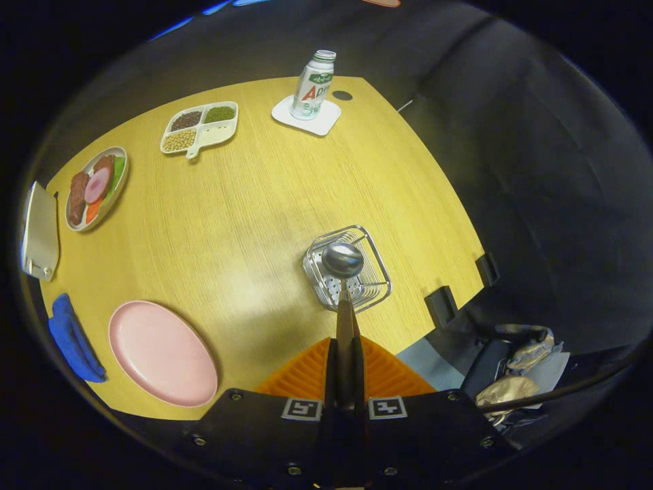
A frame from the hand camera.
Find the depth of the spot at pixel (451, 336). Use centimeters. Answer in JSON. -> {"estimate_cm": 131.0}
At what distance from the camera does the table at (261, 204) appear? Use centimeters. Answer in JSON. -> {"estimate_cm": 34.8}
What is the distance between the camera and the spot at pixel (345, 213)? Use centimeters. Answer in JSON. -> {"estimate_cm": 38.3}
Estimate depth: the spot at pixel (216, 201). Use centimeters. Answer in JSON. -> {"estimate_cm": 32.8}
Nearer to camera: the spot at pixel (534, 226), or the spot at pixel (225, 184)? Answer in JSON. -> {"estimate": "spot at pixel (225, 184)"}
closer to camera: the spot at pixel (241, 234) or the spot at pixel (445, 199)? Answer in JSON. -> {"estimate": "spot at pixel (241, 234)"}
